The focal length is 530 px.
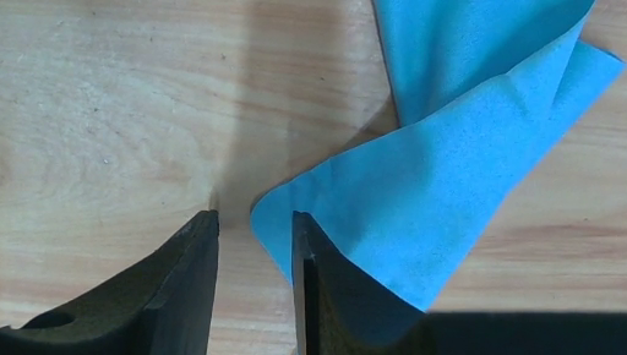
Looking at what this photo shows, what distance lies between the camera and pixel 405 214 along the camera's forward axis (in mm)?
137

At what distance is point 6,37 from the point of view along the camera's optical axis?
124mm

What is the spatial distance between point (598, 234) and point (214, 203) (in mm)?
114

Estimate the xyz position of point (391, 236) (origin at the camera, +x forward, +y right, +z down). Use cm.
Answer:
(14.1, 2.0, 1.5)

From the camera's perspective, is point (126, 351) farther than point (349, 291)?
No

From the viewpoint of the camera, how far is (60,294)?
0.528 feet

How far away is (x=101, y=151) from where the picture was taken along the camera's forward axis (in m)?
0.140

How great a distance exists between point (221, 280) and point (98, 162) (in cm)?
5.2

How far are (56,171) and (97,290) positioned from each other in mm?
66

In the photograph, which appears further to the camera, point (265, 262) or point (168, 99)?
point (265, 262)

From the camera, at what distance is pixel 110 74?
5.13 inches

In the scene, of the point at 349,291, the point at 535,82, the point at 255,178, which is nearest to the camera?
the point at 349,291

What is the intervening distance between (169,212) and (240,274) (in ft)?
0.098

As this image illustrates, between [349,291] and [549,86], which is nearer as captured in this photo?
[349,291]

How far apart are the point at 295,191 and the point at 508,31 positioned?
0.221 feet

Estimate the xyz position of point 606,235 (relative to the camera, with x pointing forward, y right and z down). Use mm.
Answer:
(164, 87, 17)

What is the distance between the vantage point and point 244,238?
15.6 cm

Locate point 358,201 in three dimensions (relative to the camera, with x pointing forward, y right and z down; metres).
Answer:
(0.143, 0.012, 0.006)

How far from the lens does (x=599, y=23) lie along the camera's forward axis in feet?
0.440

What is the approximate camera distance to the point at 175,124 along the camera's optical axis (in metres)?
0.138

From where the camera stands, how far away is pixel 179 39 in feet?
0.420

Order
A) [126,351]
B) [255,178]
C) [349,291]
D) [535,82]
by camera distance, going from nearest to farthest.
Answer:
[126,351] → [349,291] → [535,82] → [255,178]
